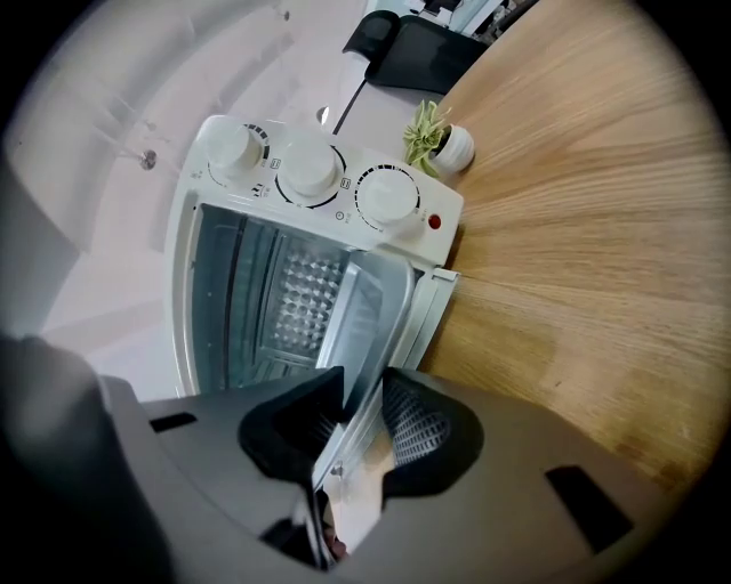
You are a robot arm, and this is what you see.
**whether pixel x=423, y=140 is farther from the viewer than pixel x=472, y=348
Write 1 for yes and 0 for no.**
1

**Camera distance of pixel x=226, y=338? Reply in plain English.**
Approximately 194 mm.

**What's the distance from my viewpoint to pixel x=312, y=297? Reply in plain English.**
About 389 mm from the camera.

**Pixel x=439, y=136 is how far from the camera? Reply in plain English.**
I'd estimate 144 mm.

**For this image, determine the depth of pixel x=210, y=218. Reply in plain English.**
I'd say 121 mm.

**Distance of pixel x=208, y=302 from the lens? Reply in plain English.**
Roughly 152 mm from the viewpoint.

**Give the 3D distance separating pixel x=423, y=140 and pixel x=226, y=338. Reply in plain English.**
It comes to 357 mm.

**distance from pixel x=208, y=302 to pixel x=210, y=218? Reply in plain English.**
About 92 mm, straight-line.

